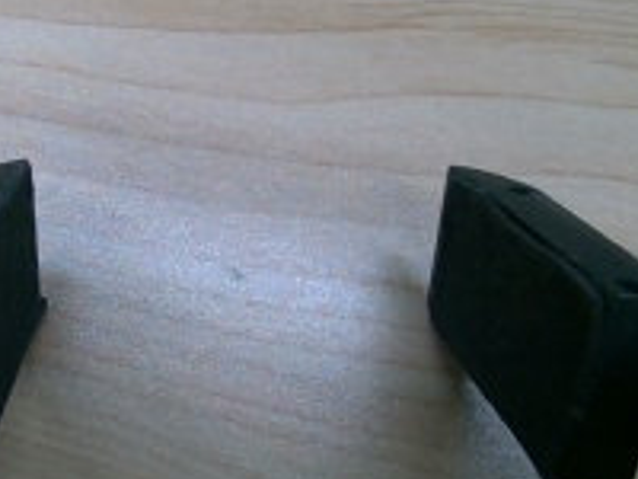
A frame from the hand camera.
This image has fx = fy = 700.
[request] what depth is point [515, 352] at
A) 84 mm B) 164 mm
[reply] A
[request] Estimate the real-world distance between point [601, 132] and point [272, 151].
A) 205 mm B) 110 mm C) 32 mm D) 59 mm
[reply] D
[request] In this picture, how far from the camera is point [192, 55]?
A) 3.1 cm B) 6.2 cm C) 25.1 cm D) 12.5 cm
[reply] D
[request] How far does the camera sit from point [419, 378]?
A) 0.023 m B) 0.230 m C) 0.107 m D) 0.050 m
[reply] C
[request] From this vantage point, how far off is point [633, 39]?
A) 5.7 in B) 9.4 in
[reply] A
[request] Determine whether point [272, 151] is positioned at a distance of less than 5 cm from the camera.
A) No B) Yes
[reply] A
